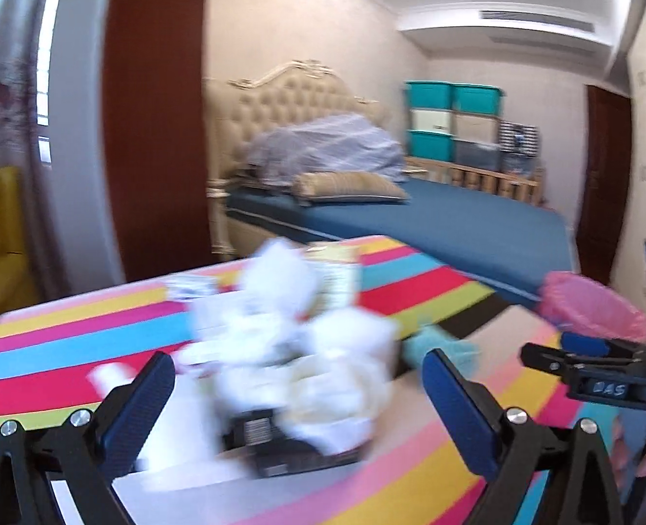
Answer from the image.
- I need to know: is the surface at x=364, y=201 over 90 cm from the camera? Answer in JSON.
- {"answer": true}
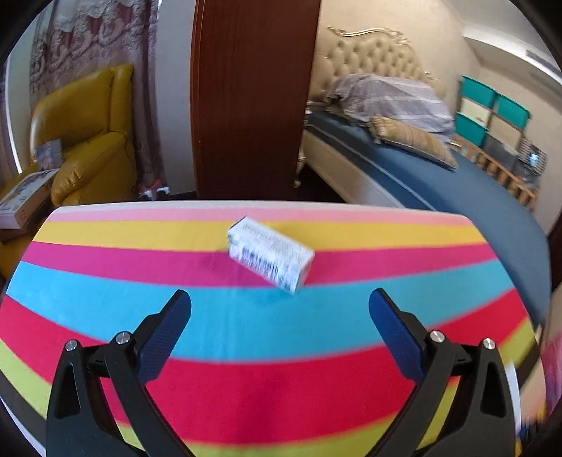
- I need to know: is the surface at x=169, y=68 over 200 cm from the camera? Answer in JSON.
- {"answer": false}
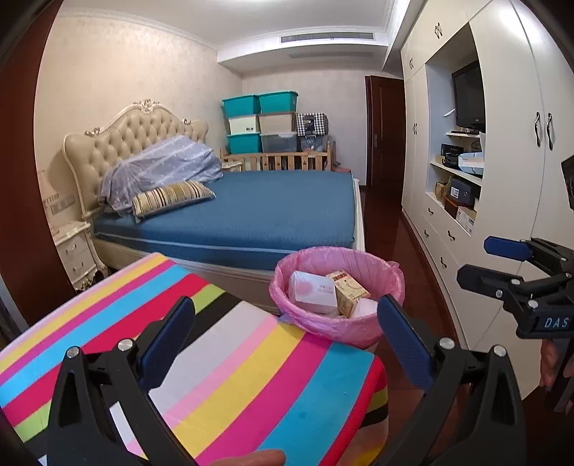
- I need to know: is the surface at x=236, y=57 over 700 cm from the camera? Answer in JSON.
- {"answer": false}
